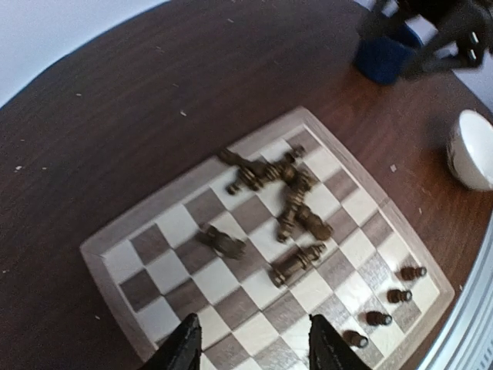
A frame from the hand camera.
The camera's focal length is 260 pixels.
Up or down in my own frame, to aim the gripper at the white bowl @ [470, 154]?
Up.
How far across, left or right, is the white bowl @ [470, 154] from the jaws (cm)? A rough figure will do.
Right by 27 cm.
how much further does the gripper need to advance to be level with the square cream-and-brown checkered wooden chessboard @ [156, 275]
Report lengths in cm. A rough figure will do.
Around 10 cm.
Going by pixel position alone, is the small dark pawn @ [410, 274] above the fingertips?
Yes.
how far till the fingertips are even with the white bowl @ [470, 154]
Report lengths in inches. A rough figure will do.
Around 7 in.
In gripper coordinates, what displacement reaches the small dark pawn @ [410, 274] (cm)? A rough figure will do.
Right by 15 cm, down by 7 cm, forward by 10 cm.
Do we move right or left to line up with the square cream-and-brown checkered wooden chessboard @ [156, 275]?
Left.
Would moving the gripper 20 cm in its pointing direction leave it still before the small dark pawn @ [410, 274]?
No.
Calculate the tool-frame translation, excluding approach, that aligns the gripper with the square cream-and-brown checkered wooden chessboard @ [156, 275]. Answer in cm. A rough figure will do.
Left by 9 cm, down by 7 cm.
